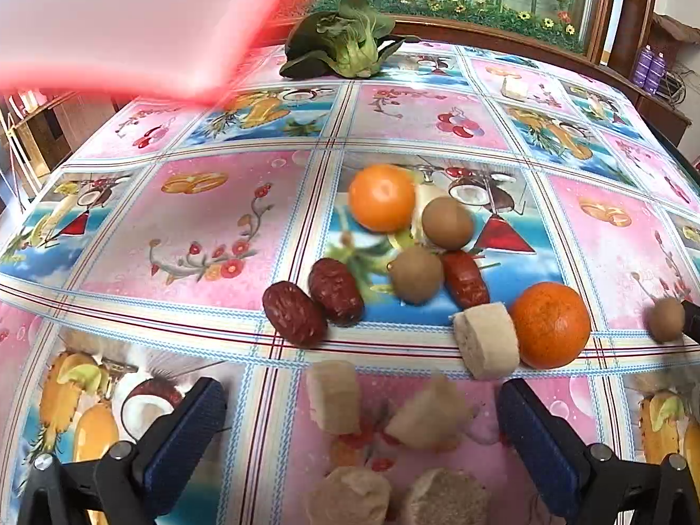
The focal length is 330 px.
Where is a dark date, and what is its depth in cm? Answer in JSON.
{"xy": [332, 287], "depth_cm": 12.5}
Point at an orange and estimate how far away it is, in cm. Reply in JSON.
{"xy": [549, 313], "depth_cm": 10.0}
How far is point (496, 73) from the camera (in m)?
0.34
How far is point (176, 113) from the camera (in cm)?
27.7
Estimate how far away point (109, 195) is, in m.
0.19
